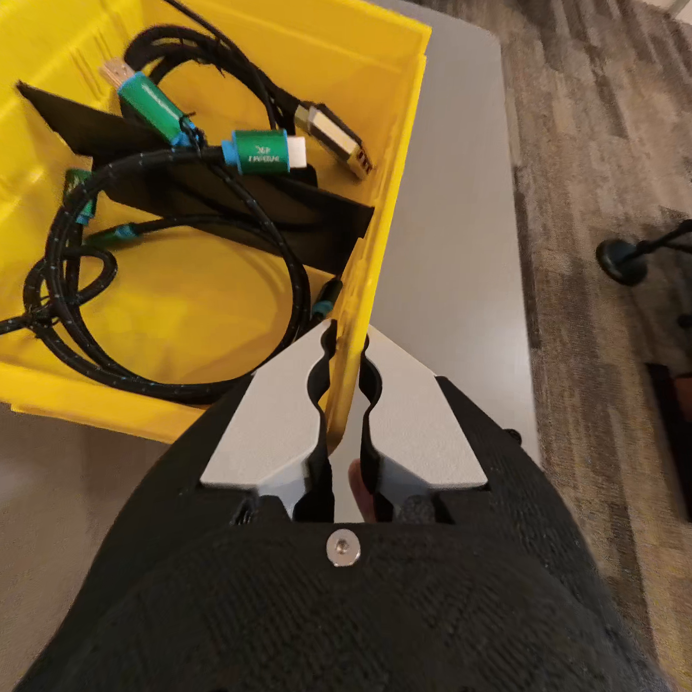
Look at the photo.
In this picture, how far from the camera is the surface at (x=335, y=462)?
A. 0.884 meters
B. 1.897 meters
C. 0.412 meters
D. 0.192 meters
D.
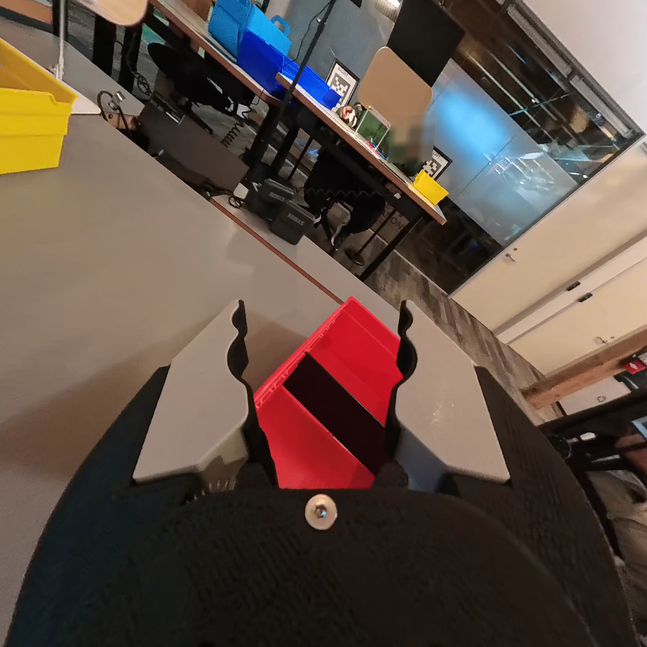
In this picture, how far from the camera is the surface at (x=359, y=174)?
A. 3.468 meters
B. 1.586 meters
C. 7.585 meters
B.
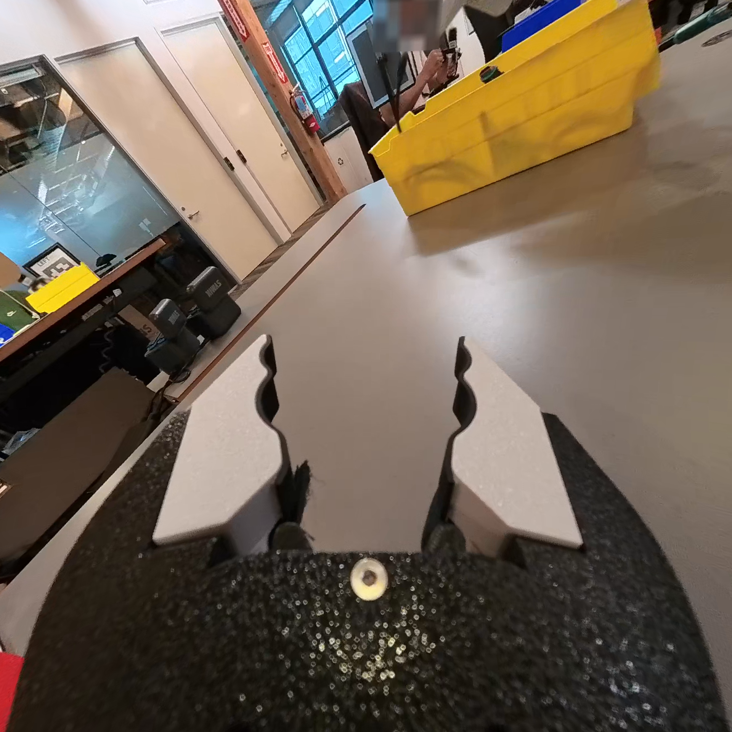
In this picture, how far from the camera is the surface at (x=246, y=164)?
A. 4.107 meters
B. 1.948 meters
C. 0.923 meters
A.
